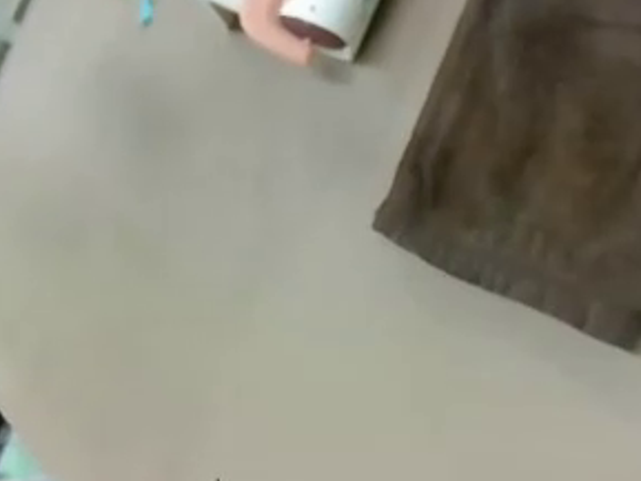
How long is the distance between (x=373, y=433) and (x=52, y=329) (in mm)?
309

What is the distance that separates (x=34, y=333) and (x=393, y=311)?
0.336 meters

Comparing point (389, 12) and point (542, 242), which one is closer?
point (542, 242)

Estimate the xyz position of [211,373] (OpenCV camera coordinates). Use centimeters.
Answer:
(-6.3, 7.7, 46.5)

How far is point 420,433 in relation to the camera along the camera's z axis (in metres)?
0.366

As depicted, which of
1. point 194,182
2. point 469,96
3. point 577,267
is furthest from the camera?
point 194,182

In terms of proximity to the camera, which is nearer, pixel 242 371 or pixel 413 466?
pixel 413 466

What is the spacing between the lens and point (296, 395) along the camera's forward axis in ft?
1.378

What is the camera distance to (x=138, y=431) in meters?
0.495

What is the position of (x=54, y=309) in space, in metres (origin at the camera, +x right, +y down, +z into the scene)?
(-0.203, 0.052, 0.595)

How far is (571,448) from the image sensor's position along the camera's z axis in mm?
319

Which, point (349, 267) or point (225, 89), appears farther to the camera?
point (225, 89)

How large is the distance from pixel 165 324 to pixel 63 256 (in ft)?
0.485

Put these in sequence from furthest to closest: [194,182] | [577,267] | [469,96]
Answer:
[194,182] > [469,96] > [577,267]

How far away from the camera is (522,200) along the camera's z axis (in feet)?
1.148

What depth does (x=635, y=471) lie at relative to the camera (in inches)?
11.73

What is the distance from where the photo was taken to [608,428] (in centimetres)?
31.0

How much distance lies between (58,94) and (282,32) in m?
0.326

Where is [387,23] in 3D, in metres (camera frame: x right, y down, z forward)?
(0.038, -0.123, 0.445)

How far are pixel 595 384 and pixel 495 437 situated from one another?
5.1 cm

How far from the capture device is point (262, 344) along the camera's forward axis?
1.459 ft

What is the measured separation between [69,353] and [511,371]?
1.139ft

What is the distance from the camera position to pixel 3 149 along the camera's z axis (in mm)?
723
